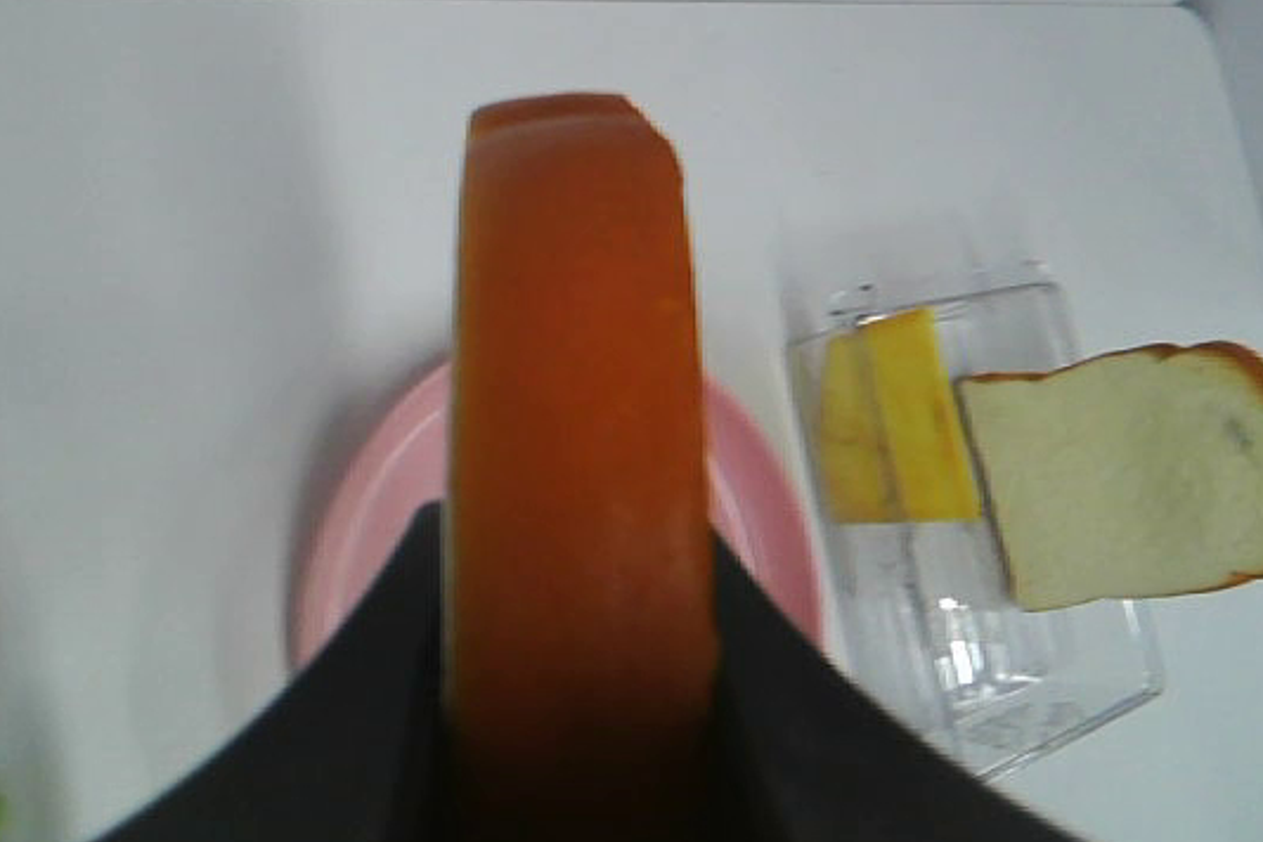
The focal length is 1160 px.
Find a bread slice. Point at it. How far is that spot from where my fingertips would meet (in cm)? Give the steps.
Where the fingertips would meet: pixel (550, 582), depth ≈ 12.1 cm
Bread slice: pixel (1148, 471), depth ≈ 49.4 cm
Forward = object depth − fingertip depth = 49.4 − 12.1 = 37.3 cm
Right of the fingertips ≈ 25.1 cm
Down from the fingertips ≈ 5.1 cm
Straight-line distance = √(forward² + right² + down²) = √(37.3² + 25.1² + 5.1²) = 45.2 cm
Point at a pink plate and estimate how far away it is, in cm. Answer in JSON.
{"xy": [396, 476], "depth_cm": 40.1}
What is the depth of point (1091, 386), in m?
0.51
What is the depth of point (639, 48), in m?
0.51
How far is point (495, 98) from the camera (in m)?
0.47
